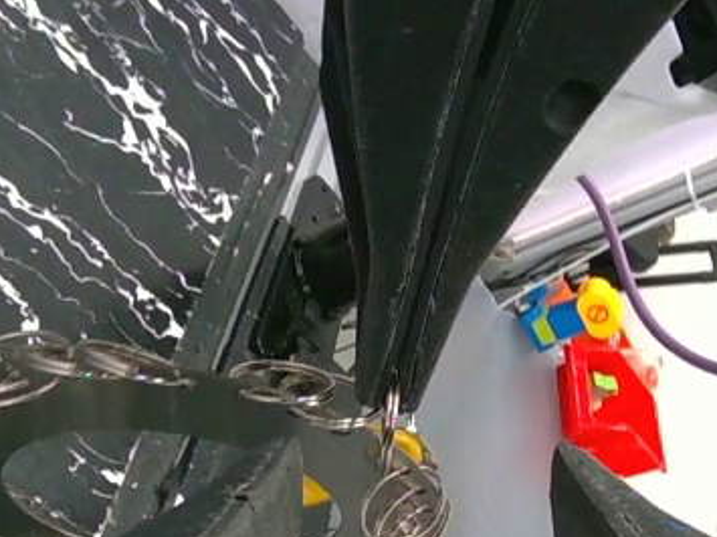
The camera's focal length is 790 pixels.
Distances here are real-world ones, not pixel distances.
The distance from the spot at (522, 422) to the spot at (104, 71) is 54.6 cm.
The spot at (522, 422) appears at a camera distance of 84.5 cm.
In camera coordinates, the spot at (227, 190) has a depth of 58.4 cm.
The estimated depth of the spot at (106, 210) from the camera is 48.4 cm.
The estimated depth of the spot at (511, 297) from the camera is 91.8 cm.
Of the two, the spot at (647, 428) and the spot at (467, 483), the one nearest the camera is the spot at (467, 483).
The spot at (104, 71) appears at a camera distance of 53.0 cm.
